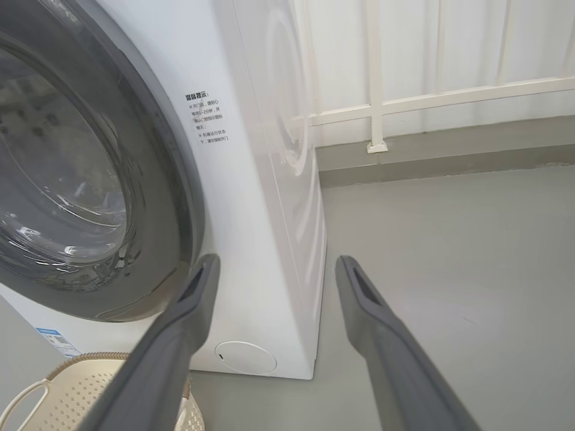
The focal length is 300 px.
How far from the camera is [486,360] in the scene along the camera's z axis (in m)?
0.480

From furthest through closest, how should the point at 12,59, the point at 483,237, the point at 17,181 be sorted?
the point at 483,237
the point at 17,181
the point at 12,59

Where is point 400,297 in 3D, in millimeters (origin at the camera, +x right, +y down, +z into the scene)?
(230, 168, 615)

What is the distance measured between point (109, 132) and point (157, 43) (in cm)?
9.2

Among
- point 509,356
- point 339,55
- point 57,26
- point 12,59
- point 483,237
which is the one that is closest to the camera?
point 57,26

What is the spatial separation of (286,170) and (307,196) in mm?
137

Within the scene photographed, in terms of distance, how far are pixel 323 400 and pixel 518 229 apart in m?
0.603

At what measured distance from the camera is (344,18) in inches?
34.23

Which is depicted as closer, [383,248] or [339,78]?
[383,248]

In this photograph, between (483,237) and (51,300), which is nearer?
(51,300)

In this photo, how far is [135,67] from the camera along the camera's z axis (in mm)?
234

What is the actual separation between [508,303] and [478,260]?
0.124 meters

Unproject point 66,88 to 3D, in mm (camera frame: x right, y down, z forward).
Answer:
(-201, -116, 249)

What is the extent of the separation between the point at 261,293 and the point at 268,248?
0.077m

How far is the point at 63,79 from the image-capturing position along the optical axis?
0.244 meters

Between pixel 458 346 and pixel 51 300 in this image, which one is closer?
pixel 51 300

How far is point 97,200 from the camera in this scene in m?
0.391

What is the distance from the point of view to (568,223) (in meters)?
0.697

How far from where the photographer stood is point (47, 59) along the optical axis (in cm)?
23.6

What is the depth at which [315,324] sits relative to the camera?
521 mm

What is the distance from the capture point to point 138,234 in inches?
12.49

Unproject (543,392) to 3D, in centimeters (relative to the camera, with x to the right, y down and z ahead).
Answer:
(36.6, 25.3, 42.5)

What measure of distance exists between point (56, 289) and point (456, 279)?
2.396 ft
